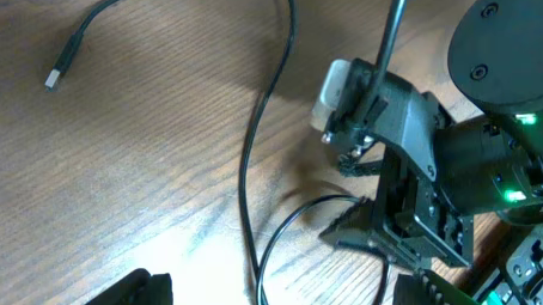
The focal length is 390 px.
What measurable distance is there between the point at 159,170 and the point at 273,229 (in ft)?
0.324

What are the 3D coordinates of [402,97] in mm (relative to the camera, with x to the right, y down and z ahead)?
(74, -31, 218)

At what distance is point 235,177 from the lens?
0.999 feet

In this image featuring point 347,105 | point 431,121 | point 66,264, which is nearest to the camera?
point 347,105

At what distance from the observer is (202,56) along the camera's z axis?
1.006 ft

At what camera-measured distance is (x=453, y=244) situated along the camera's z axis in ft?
0.743

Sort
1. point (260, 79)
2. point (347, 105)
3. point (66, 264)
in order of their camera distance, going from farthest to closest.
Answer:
point (260, 79)
point (66, 264)
point (347, 105)

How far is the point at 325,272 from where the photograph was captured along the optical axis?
0.320 meters

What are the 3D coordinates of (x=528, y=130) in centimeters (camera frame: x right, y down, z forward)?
(10.1, -0.8, 14.8)

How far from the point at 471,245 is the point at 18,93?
311 millimetres

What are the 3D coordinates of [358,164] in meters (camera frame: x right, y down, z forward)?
(0.075, 0.010, 0.331)

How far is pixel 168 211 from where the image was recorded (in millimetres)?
285

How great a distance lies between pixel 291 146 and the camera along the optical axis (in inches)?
12.71

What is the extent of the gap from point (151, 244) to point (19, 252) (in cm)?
8.1

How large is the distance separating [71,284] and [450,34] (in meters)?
0.405

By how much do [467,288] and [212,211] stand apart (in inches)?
10.11

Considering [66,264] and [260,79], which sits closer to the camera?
[66,264]

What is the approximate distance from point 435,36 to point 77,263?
1.235ft

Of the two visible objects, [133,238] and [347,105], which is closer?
[347,105]

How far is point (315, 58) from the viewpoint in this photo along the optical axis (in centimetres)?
34.0

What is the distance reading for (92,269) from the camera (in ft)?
0.869

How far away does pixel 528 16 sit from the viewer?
0.458ft

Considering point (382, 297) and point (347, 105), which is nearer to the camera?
point (347, 105)
